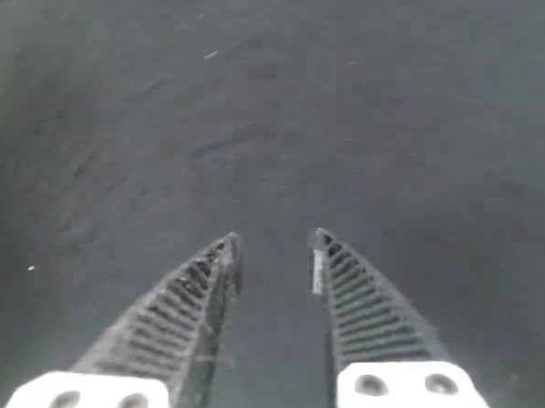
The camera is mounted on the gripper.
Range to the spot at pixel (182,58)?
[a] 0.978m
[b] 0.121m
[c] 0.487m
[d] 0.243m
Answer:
d
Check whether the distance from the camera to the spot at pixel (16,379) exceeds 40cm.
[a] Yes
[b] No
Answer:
b
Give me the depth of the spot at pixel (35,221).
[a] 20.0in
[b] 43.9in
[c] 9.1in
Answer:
c
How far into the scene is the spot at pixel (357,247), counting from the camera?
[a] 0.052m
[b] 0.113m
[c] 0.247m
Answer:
c
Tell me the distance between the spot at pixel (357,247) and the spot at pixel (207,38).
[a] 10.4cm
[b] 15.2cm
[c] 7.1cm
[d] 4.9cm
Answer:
b
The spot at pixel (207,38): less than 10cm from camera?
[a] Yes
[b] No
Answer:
b
